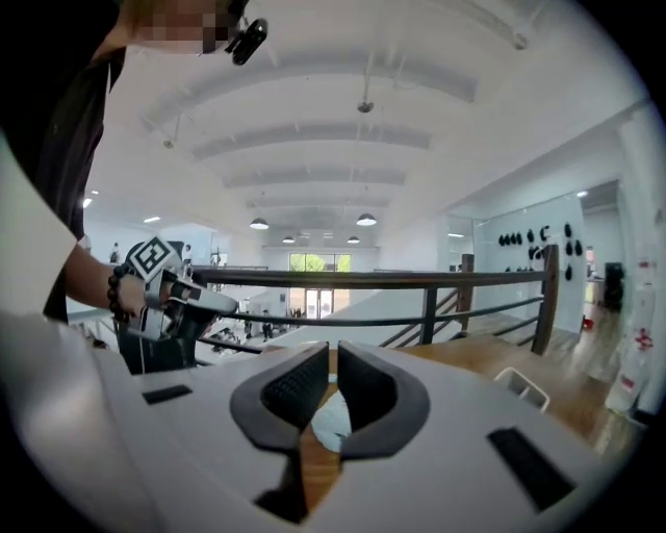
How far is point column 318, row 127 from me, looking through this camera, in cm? 256 cm
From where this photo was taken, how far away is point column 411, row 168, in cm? 353 cm
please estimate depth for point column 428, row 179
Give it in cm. 289 cm
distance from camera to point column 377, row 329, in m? 2.16 m
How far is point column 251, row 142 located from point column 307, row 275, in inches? 147 in
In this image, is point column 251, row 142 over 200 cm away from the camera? yes
